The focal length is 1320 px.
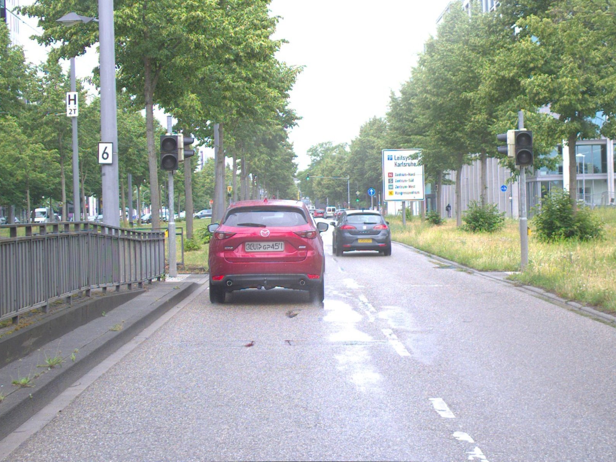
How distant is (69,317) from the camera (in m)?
13.8

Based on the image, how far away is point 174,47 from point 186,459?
23524mm

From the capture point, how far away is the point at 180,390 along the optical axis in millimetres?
11077

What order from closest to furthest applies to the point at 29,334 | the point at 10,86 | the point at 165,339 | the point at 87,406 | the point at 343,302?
the point at 87,406 < the point at 29,334 < the point at 165,339 < the point at 343,302 < the point at 10,86

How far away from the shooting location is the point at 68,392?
34.8 feet

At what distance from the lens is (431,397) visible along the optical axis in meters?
10.6

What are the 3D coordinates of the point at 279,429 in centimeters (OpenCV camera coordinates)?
(-20, 136, 911)

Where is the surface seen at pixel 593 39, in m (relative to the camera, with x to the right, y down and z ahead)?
(8.32, -5.54, 38.50)

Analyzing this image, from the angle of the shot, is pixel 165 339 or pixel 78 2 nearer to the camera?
pixel 165 339

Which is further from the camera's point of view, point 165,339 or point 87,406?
point 165,339

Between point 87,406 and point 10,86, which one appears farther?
point 10,86

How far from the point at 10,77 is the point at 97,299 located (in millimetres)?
37867

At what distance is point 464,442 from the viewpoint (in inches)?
342

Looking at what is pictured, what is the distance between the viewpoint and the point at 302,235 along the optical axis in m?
19.9

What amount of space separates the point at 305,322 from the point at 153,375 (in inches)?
218

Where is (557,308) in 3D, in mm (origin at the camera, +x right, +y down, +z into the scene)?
(3694, 1136, 19546)

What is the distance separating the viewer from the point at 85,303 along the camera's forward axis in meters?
15.5

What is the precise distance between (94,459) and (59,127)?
7281 cm

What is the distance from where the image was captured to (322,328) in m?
16.5

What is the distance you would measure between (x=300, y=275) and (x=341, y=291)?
413cm

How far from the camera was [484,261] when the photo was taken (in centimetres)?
3234

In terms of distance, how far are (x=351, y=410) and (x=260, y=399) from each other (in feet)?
3.26

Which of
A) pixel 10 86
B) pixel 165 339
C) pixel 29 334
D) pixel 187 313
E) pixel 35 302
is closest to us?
pixel 29 334
